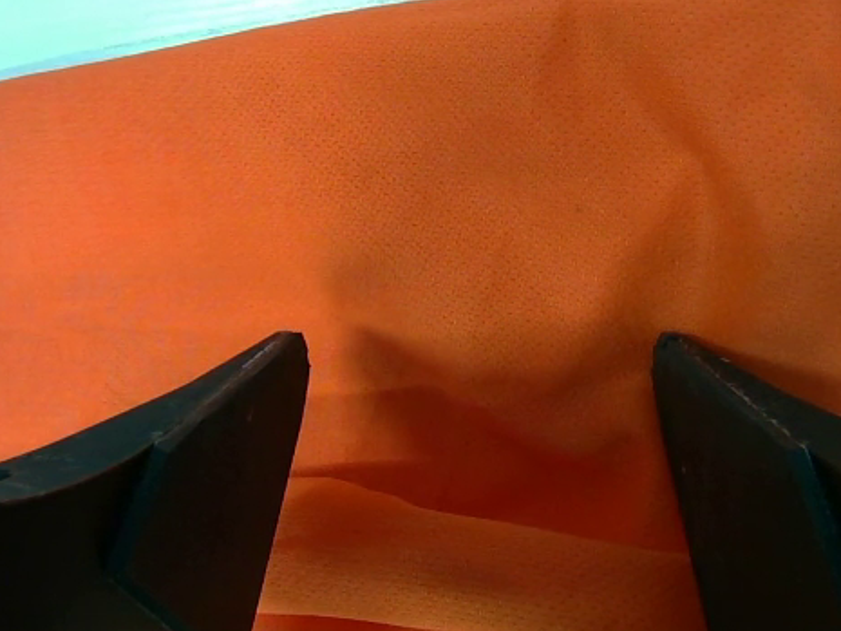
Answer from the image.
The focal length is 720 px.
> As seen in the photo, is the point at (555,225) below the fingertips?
No.
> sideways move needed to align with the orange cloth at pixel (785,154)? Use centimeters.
Should be 5 cm right.
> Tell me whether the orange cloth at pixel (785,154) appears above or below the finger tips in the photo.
In the photo, the orange cloth at pixel (785,154) is above the finger tips.
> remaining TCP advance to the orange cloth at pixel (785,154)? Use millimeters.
Approx. 13 mm.
